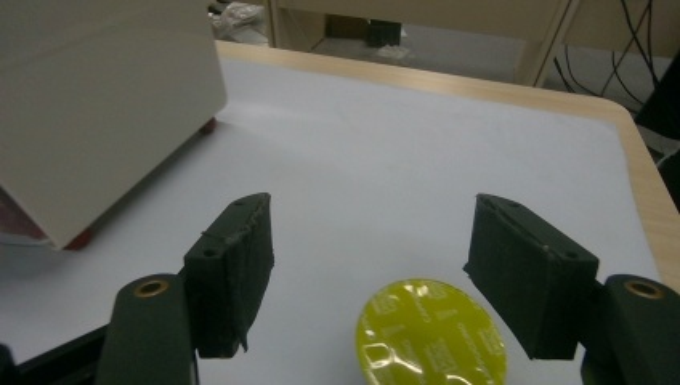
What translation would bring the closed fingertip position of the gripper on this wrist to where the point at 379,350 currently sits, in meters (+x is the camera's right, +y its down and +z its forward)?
(0.005, 0.049, 0.009)

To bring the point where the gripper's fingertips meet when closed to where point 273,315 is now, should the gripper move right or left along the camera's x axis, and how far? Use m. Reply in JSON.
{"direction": "left", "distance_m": 0.041}

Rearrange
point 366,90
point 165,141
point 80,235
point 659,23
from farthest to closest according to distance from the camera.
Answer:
point 659,23 → point 366,90 → point 165,141 → point 80,235

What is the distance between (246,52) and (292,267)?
0.336 meters

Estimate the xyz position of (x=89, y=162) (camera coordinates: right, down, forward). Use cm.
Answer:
(-12.8, -1.5, 17.7)

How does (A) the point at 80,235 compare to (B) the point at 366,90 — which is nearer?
(A) the point at 80,235

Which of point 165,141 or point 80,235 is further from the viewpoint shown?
point 165,141

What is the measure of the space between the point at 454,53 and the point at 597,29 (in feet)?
2.573

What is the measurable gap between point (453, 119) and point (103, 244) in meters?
0.269

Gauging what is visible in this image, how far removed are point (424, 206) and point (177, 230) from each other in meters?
0.153

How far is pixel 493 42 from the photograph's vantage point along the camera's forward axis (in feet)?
7.030

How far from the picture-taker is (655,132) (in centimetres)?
134.5

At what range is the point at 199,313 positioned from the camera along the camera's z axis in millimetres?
70

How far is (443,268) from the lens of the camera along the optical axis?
7.52 inches

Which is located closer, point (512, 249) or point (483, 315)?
point (512, 249)

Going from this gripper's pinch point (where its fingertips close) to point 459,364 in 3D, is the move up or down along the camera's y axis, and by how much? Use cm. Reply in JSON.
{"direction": "down", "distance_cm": 5.3}

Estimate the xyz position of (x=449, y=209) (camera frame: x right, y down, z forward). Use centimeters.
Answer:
(7.0, 1.1, 22.2)

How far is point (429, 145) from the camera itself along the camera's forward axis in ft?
0.888

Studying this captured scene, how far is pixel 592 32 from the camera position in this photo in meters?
1.325

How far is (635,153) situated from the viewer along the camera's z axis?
299 millimetres

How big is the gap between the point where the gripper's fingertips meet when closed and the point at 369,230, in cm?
9.9

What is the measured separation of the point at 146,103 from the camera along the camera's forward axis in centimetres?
20.2

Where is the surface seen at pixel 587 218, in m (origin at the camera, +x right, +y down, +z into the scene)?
(0.157, 0.017, 0.218)

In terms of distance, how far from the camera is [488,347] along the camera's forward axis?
0.404 feet

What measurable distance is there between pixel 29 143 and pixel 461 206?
22.7 cm

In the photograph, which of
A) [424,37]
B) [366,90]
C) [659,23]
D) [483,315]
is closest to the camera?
[483,315]

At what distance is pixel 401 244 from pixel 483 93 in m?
0.245
